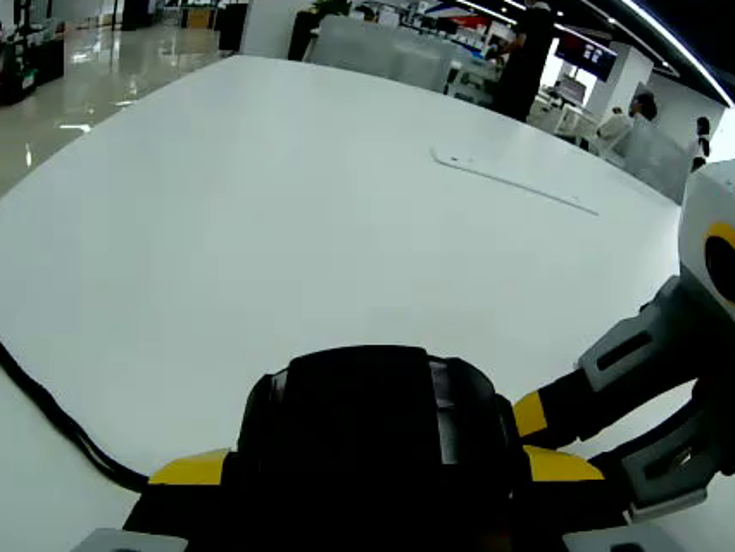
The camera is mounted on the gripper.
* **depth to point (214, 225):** 244 mm
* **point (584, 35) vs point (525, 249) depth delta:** 4294 mm
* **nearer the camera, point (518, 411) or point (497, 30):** point (518, 411)
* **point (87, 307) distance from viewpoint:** 165 mm
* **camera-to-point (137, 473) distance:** 115 mm
